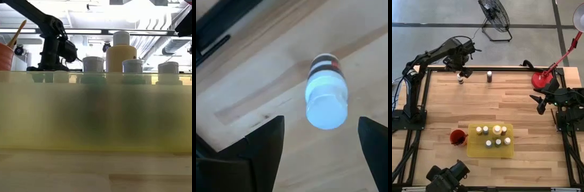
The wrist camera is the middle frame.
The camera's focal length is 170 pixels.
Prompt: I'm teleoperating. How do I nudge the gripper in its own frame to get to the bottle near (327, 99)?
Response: right 0.2 centimetres, up 1.8 centimetres, forward 0.4 centimetres

